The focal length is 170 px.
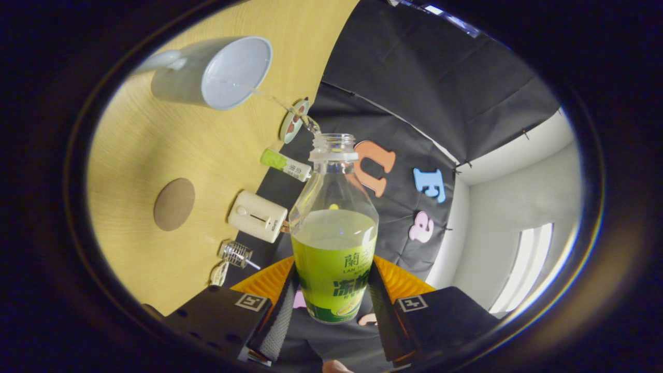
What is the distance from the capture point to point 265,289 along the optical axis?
8.2 centimetres

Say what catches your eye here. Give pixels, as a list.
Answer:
- pale mug (215, 73)
- round brown coaster (174, 204)
- uncapped clear bottle (334, 233)
- small wire whisk (236, 254)
- wooden table (149, 144)
- small patterned round dish (294, 120)

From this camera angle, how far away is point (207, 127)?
217 mm

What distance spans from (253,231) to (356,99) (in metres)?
0.992

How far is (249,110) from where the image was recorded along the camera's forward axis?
337mm

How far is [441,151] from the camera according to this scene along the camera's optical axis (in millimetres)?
1144

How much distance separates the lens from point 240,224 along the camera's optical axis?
0.584 metres

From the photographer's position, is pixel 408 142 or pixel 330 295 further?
pixel 408 142

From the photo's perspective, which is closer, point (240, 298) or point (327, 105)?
point (240, 298)

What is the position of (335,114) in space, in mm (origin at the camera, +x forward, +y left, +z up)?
(857, 5, 489)

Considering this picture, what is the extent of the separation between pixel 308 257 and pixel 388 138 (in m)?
1.018

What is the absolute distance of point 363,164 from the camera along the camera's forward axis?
0.902 metres

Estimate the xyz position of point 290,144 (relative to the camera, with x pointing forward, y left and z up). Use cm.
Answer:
(79.1, 23.1, 26.1)

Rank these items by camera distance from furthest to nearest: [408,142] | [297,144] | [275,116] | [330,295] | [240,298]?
1. [408,142]
2. [297,144]
3. [275,116]
4. [330,295]
5. [240,298]

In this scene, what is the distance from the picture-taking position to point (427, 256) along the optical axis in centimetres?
100.6

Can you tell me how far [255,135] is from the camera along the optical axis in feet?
1.608

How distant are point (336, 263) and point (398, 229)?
0.952 metres

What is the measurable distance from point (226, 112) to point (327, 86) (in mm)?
816
